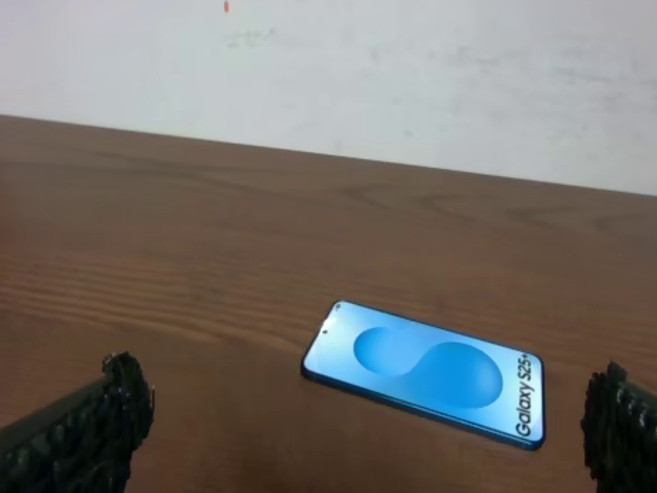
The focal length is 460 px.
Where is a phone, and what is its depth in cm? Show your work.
Location: (450, 377)
Edges: (317, 334), (543, 405)
Span in pixels = √((543 − 317)² + (405 − 334)²) = 237 px
Actual span ≈ 15.7 cm
Distance = focal length × actual span / span in pixels = 460 × 15.7 / 237 = 30.5 cm
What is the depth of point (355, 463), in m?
0.26
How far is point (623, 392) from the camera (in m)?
0.08
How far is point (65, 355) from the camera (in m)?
0.30
